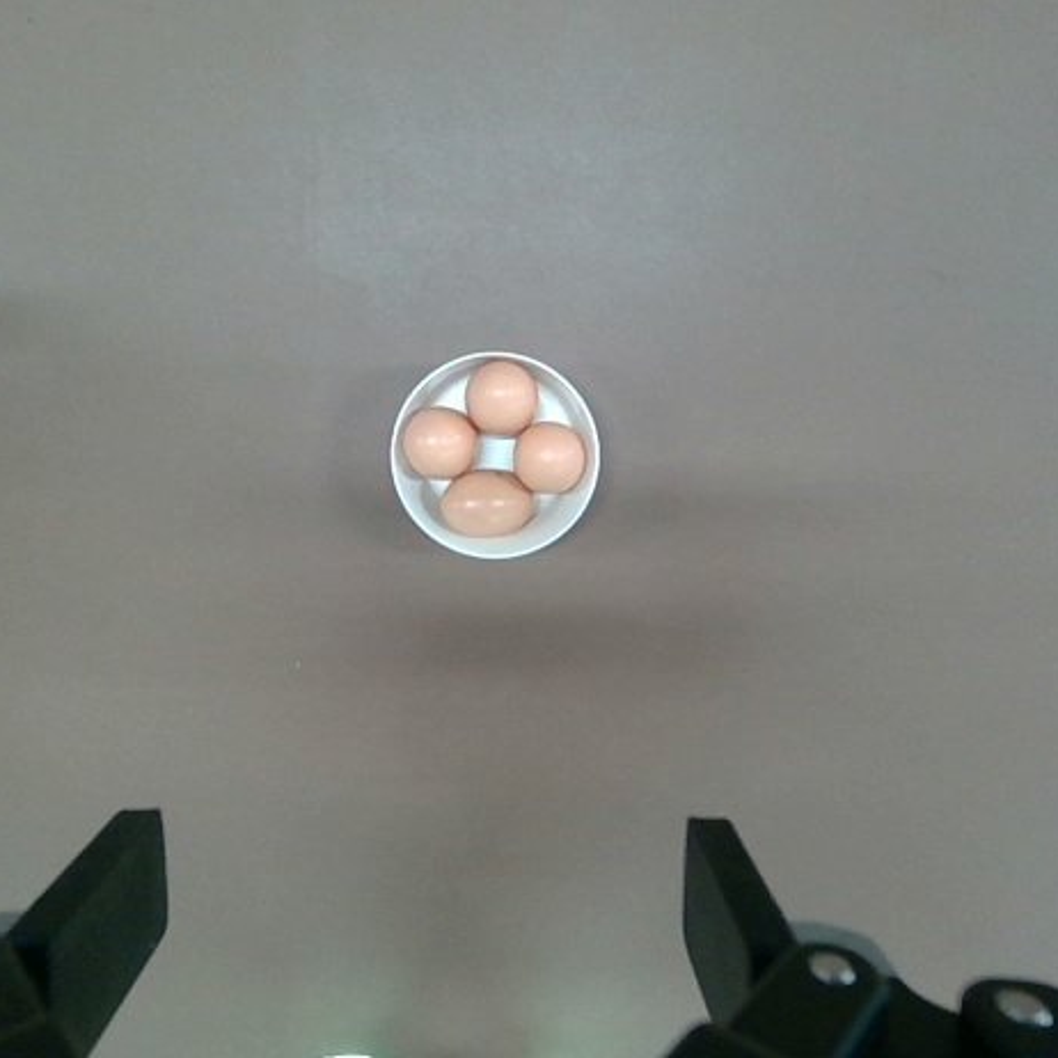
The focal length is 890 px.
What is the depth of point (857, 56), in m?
0.497
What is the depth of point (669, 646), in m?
0.574
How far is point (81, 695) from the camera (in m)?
0.599
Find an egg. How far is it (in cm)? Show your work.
Location: (502, 388)
Edge pixels: (501, 360), (501, 433)
Span in pixels = 433 − 360 = 73 px
Physical span ≈ 4.1 cm
Depth = focal length × physical span ÷ span in pixels = 890 × 4.1 ÷ 73 = 50.0 cm
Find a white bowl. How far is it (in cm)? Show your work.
Location: (443, 388)
Edge pixels: (390, 455), (598, 455)
Span in pixels = 598 − 390 = 208 px
Physical span ≈ 12.0 cm
Depth = focal length × physical span ÷ span in pixels = 890 × 12.0 ÷ 208 = 51.3 cm
